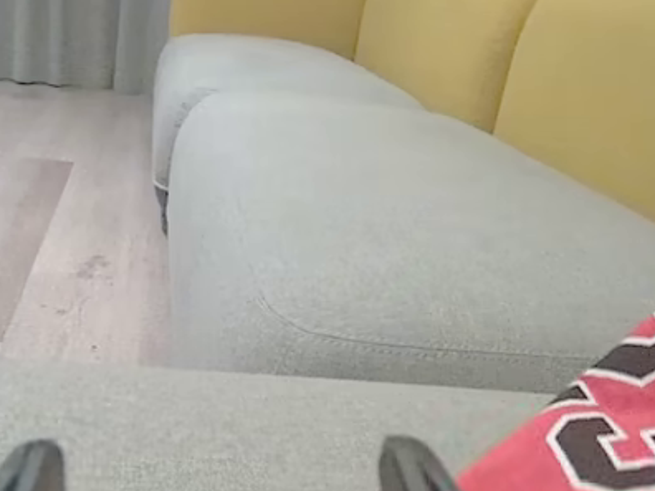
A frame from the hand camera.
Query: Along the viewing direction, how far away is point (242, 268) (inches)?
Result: 28.1 in
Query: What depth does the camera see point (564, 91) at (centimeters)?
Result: 147.0 cm
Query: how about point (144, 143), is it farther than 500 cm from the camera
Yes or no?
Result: No
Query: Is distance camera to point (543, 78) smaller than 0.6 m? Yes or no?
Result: No
